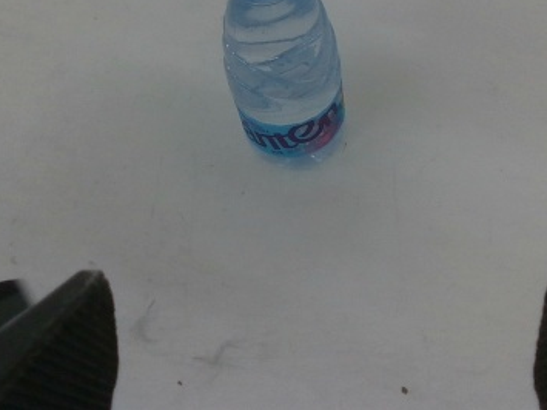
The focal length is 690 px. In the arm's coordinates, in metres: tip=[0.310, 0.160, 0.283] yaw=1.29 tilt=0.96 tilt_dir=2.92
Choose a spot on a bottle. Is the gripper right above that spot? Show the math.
Bottle: pixel (284, 53)
Where the gripper would land: below the image
Gap right in the image: about -0.022 m
Gap up in the image: about 0.196 m
Image right, in the arm's axes = (cos(yaw), sin(yaw)) = (cos(1.29), sin(1.29)) = (0.277, 0.961)
Image up, in the arm's axes = (-sin(yaw), cos(yaw)) = (-0.961, 0.277)
Move = gap right * image right + gap up * image up = -0.022 * (0.277, 0.961) + 0.196 * (-0.961, 0.277) = (-0.194, 0.033) m
Target = tip + move = (0.310, 0.160) + (-0.194, 0.033) = (0.116, 0.193) m
Length of the move = sqrt((-0.194)^2 + 0.033^2) = 0.197 m
Lined up (within 0.02 m)? 0.197 >= 0.02, so no
